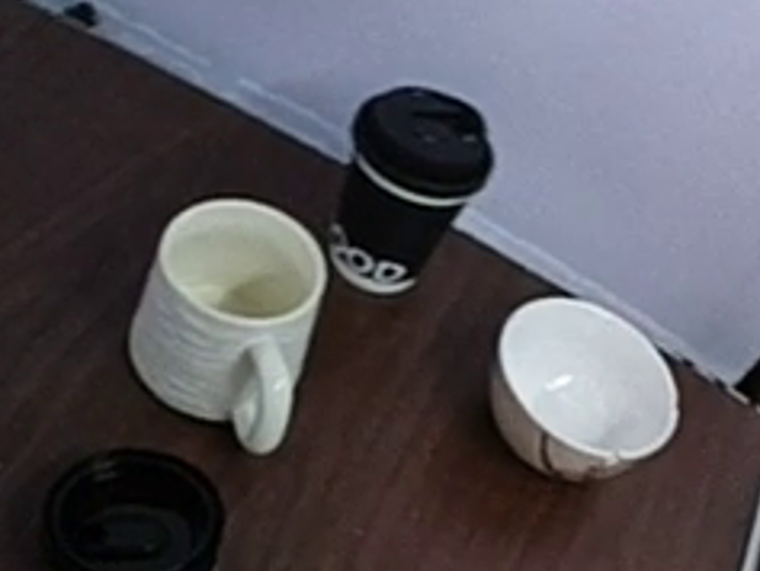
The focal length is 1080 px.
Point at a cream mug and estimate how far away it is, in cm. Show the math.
Location: (248, 242)
Edges: (199, 418), (254, 203)
Size in the image = √((254 - 199)² + (418 - 203)²) = 222 px
Actual size ≈ 12.4 cm
Distance from the camera = focal length · actual size / size in the image = 1080 · 12.4 / 222 = 60.3 cm
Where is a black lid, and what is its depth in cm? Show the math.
Location: (418, 133)
Edges: (357, 113), (491, 166)
Size in the image = √((491 - 357)² + (166 - 113)²) = 144 px
Actual size ≈ 8.6 cm
Distance from the camera = focal length · actual size / size in the image = 1080 · 8.6 / 144 = 64.5 cm
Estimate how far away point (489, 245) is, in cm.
80.2
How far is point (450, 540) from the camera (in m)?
0.60
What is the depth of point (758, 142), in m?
0.68
